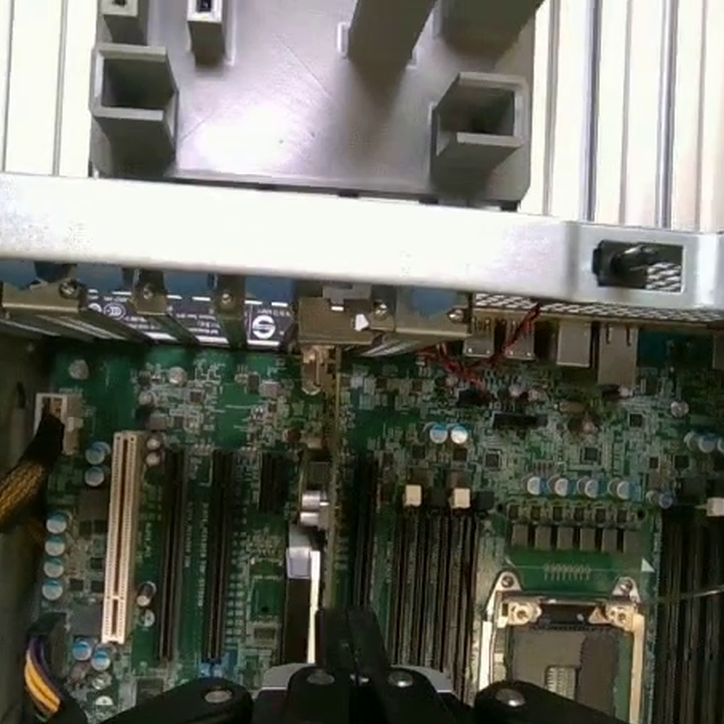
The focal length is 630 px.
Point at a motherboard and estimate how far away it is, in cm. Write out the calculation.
Location: (486, 510)
Edge pixels: (48, 528), (660, 528)
Size in the image = 660 - 48 = 612 px
Physical size ≈ 27.1 cm
Distance from the camera = focal length * physical size / size in the image = 630 * 27.1 / 612 = 27.9 cm
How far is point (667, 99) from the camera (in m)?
0.32
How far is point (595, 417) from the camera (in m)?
0.28
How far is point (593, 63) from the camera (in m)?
0.31
